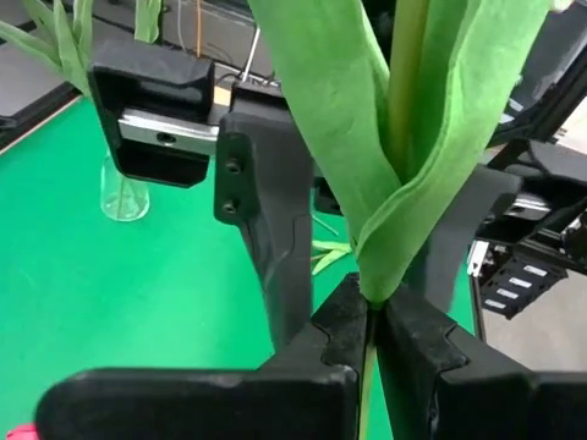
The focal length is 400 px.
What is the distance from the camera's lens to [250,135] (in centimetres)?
12.5

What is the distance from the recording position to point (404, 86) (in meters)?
0.080

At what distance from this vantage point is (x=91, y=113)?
0.684 metres

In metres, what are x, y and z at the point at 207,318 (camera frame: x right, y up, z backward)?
(-0.101, -0.117, -0.483)

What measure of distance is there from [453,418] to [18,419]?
1.462 feet

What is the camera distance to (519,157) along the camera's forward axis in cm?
15.1

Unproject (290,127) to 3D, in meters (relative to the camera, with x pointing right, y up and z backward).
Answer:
(-0.001, 0.029, -0.125)

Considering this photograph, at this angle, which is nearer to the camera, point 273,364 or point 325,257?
point 273,364

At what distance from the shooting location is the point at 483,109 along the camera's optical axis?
0.246 ft

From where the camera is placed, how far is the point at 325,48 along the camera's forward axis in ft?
0.248

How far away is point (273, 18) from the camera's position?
0.076 meters

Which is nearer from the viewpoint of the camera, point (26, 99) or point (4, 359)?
point (4, 359)

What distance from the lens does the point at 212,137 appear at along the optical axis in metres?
0.141

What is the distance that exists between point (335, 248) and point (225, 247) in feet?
0.529

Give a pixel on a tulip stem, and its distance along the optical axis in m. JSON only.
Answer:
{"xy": [410, 73], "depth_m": 0.079}

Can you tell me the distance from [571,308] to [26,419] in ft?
7.147

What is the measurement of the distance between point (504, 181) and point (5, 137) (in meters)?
0.663
